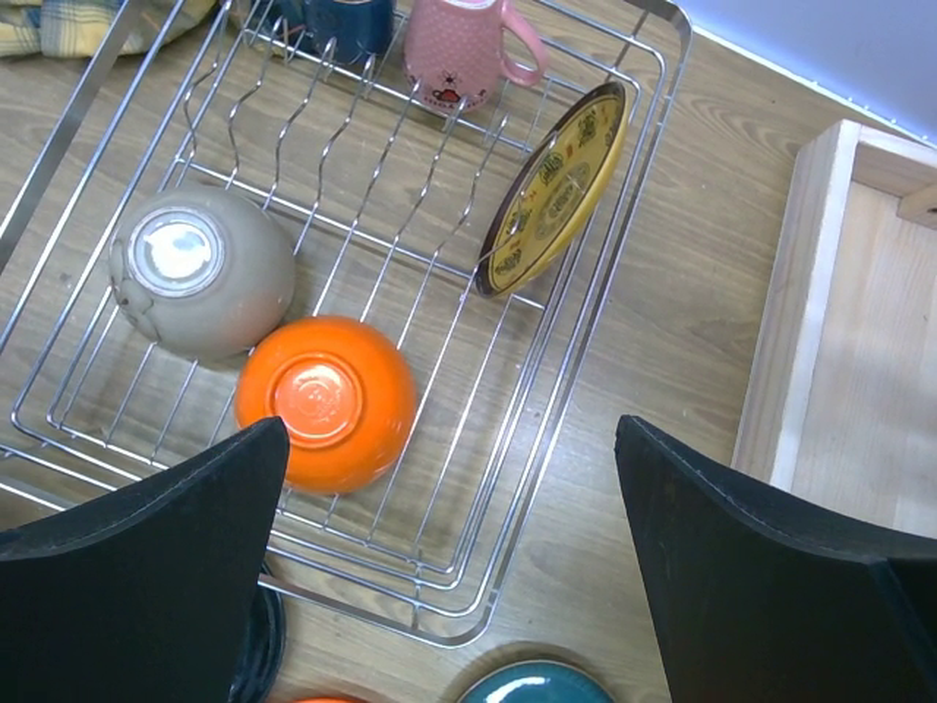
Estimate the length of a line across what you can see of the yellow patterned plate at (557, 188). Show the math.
Physical size ≈ 14.0 cm
Opposite edges: (490, 294), (622, 87)
Apparent size = √((622 − 490)² + (294 − 87)²) = 246 px
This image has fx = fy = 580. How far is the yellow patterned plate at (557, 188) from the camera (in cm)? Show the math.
Distance from the camera = focal length × physical size ÷ apparent size = 580 × 14.0 ÷ 246 = 33.0 cm
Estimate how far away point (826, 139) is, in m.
0.443
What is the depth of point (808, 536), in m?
0.072
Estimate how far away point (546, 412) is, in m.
0.425
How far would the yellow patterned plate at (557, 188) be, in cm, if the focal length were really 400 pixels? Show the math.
Distance from the camera = focal length × physical size ÷ apparent size = 400 × 14.0 ÷ 246 = 22.8 cm
